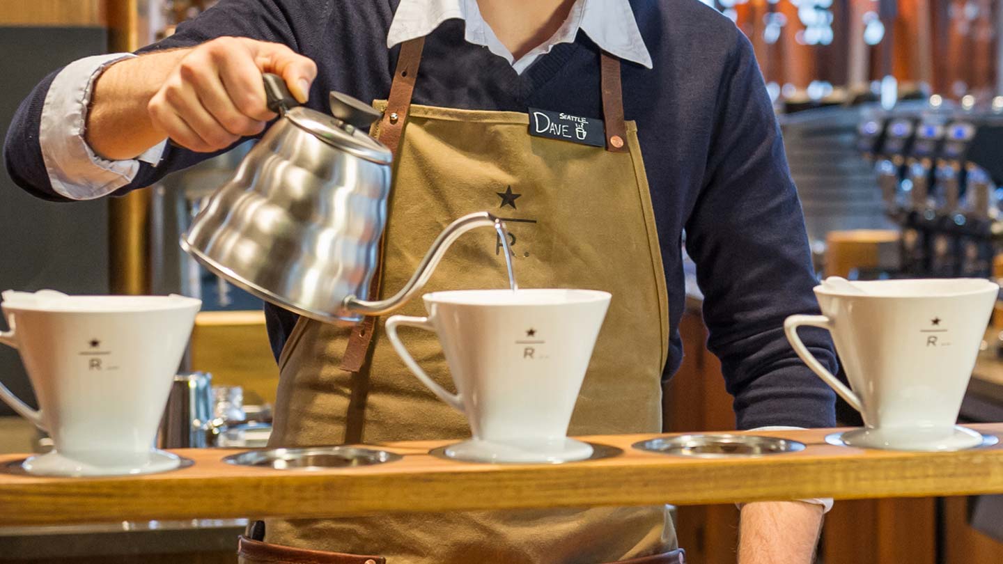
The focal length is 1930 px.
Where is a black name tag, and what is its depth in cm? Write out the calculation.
Pixel: (567, 127)
Endpoints: (530, 120), (605, 134)
Size in the image = sqrt((605 - 530)^2 + (134 - 120)^2) = 76 px
Real size: about 7.1 cm
Distance = focal length * real size / size in the image = 1930 * 7.1 / 76 = 180.3 cm
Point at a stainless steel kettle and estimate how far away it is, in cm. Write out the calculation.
Pixel: (313, 213)
Endpoints: (207, 200), (506, 243)
Size in the image = sqrt((506 - 207)^2 + (243 - 200)^2) = 302 px
Real size: about 21.8 cm
Distance = focal length * real size / size in the image = 1930 * 21.8 / 302 = 139.3 cm
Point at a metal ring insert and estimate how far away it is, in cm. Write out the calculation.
Pixel: (313, 459)
Endpoints: (223, 459), (399, 457)
Size in the image = sqrt((399 - 223)^2 + (459 - 457)^2) = 176 px
Real size: about 12.3 cm
Distance = focal length * real size / size in the image = 1930 * 12.3 / 176 = 134.9 cm
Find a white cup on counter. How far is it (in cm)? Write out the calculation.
Pixel: (512, 367)
Endpoints: (464, 291), (571, 459)
Size in the image = sqrt((571 - 464)^2 + (459 - 291)^2) = 199 px
Real size: about 13.6 cm
Distance = focal length * real size / size in the image = 1930 * 13.6 / 199 = 131.9 cm
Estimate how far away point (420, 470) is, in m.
1.287
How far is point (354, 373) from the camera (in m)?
1.712
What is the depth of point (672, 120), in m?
1.818
